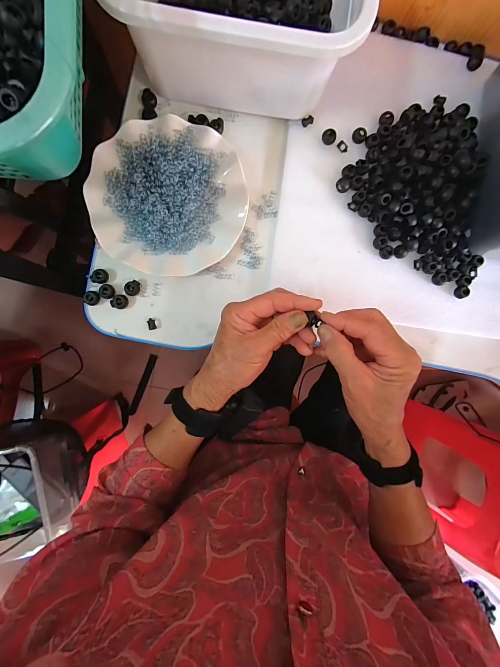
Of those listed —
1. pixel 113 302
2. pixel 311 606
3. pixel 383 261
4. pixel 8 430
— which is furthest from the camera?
pixel 8 430

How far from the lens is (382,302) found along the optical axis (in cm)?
39.0

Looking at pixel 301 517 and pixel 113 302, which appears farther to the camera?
pixel 113 302

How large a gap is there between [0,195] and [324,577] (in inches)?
22.97

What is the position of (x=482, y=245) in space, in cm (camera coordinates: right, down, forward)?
(29.7, -11.2, 37.2)

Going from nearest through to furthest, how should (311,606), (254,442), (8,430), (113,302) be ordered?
(311,606)
(113,302)
(254,442)
(8,430)

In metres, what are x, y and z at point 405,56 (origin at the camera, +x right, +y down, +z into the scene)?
(0.207, -0.369, 0.387)

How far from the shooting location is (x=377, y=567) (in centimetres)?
28.6

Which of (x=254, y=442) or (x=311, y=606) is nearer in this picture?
(x=311, y=606)

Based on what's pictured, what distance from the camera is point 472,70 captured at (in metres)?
0.40

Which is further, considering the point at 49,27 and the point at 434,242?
the point at 434,242

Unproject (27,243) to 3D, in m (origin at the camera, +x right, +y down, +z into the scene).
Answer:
(-0.650, -0.263, 0.849)

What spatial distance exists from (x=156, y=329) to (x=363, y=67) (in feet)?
1.41

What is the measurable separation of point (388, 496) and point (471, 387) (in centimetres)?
106.2

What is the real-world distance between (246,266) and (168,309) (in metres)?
0.11

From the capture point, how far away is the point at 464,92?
39.7cm

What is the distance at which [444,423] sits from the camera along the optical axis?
0.96 m

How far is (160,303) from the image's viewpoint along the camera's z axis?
0.37 metres

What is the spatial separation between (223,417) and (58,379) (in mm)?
911

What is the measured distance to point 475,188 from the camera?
14.18 inches

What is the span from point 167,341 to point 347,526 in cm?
29.9

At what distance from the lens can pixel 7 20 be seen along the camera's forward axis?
0.20 meters

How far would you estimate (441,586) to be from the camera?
290 millimetres
